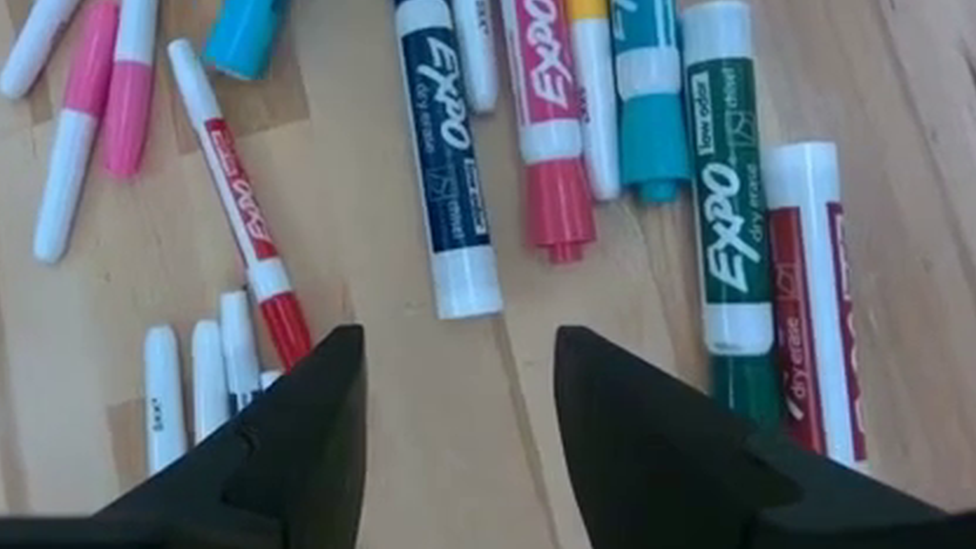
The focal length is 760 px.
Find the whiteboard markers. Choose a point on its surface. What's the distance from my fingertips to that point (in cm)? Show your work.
Where the fingertips would meet: at (461, 350), depth: about 10.9 cm
Whiteboard markers: at (559, 73), depth: about 20.9 cm
Ahead = object depth - fingertip depth = 20.9 - 10.9 = 10.0 cm
Right of the fingertips: about 3.7 cm
Down from the fingertips: about -5.9 cm
Distance = sqrt(ahead^2 + right^2 + down^2) = sqrt(10.0^2 + 3.7^2 + (-5.9)^2) = 12.2 cm
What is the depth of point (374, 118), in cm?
23.7
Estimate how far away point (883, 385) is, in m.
0.200
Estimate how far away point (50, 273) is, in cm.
25.7
